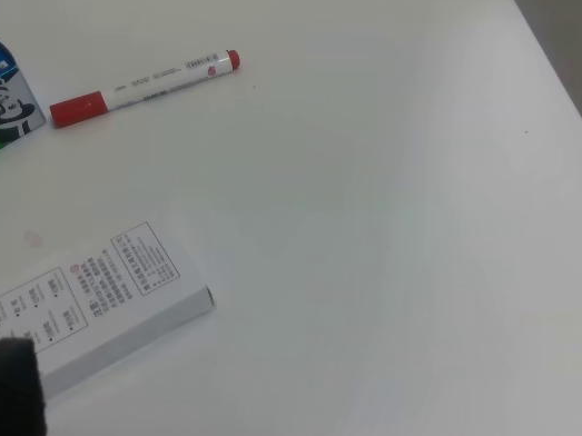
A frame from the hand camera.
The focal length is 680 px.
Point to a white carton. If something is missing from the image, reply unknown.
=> <85, 308>
